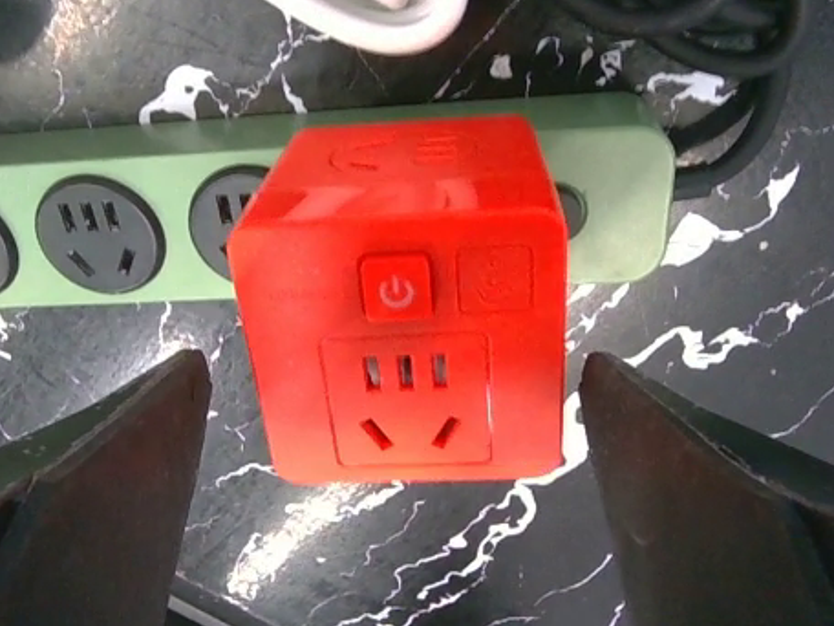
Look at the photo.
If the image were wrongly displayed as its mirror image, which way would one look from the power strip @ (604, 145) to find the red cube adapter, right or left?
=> Right
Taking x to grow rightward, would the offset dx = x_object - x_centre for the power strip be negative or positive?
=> Positive
